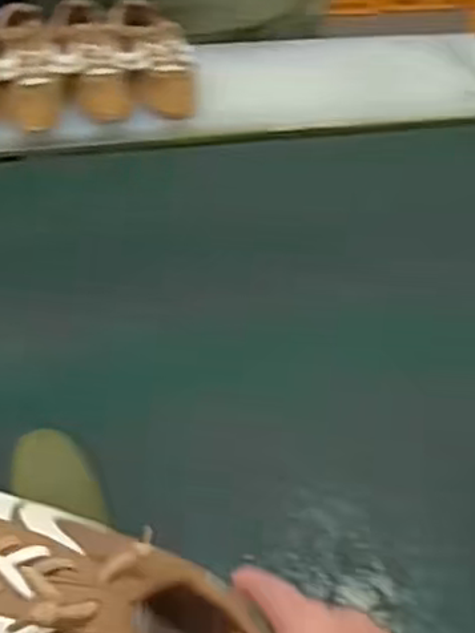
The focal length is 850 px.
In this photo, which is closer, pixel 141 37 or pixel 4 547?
pixel 4 547

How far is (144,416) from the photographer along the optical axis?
1.002m

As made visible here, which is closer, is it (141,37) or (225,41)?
(141,37)

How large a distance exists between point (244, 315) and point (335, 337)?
0.111m

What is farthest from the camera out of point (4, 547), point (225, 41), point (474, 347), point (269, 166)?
point (225, 41)

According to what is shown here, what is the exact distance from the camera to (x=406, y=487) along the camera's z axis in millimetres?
938

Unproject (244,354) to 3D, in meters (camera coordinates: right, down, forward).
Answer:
(0.006, 0.046, 1.016)

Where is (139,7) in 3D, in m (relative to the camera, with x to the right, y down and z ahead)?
(-0.160, -0.492, 1.365)

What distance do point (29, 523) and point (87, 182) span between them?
0.702 metres

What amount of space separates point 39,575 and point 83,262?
68.4cm

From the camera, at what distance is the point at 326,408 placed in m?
0.988

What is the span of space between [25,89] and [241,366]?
0.525 m

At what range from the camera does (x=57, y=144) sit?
1171 mm

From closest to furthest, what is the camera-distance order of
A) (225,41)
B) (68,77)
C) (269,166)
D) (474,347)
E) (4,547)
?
(4,547)
(474,347)
(269,166)
(68,77)
(225,41)

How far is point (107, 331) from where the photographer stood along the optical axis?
39.67 inches

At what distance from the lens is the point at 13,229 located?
986mm

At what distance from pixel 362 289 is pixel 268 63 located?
65.1 centimetres

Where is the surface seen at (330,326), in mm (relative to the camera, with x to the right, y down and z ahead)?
(105, 13, 1009)

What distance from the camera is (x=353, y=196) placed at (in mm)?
1028

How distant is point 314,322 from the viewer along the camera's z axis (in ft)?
3.329

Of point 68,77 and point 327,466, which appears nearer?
point 327,466

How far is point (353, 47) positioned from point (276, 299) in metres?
0.740

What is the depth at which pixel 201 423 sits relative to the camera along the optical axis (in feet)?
3.295
